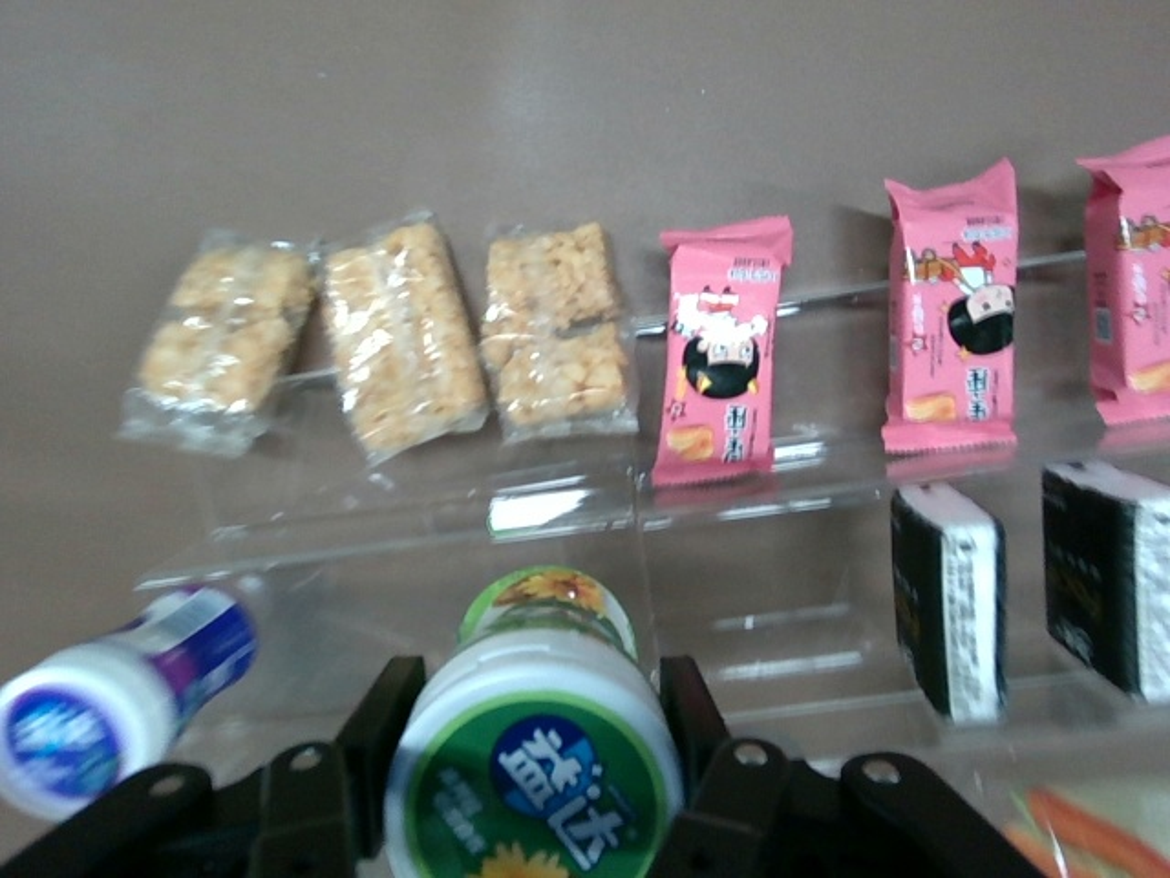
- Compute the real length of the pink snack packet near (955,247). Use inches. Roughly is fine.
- Probably 5 in.
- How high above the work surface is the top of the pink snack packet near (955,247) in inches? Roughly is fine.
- It reaches 3 in.
